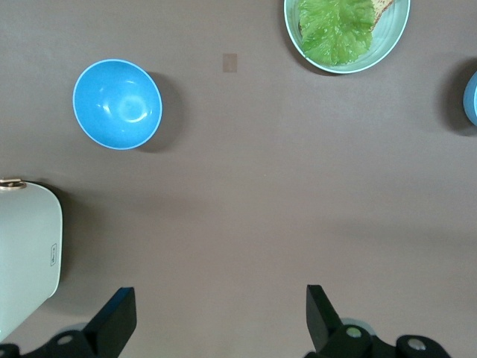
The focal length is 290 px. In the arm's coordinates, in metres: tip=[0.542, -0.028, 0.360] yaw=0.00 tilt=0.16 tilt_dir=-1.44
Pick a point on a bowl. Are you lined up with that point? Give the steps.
Bowl: at (116, 97)
Where the gripper would land: (230, 166)
Offset right in the image ≈ -0.186 m
Offset up in the image ≈ 0.124 m
Image right, in the arm's axes = (cos(yaw), sin(yaw)) = (cos(0.00), sin(0.00)) = (1.000, 0.000)
Image up, in the arm's axes = (-sin(yaw), cos(yaw)) = (0.000, 1.000)
Move = offset right · image right + offset up · image up = -0.186 · (1.000, 0.000) + 0.124 · (0.000, 1.000) = (-0.186, 0.124) m
Goal = tip + move = (0.542, -0.028) + (-0.186, 0.124) = (0.356, 0.096) m
Distance to move = √((-0.186)² + 0.124²) = 0.224 m
Lined up (within 0.02 m)? 0.224 ≥ 0.02, so no
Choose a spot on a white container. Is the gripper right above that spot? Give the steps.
White container: at (30, 209)
Where the gripper would land: (230, 166)
Offset right in the image ≈ -0.309 m
Offset up in the image ≈ -0.043 m
Image right, in the arm's axes = (cos(yaw), sin(yaw)) = (cos(0.00), sin(0.00)) = (1.000, 0.000)
Image up, in the arm's axes = (-sin(yaw), cos(yaw)) = (0.000, 1.000)
Move = offset right · image right + offset up · image up = -0.309 · (1.000, 0.000) + (-0.043) · (0.000, 1.000) = (-0.309, -0.043) m
Goal = tip + move = (0.542, -0.028) + (-0.309, -0.043) = (0.233, -0.071) m
Distance to move = √((-0.309)² + (-0.043)²) = 0.312 m
Lined up (within 0.02 m)? 0.312 ≥ 0.02, so no
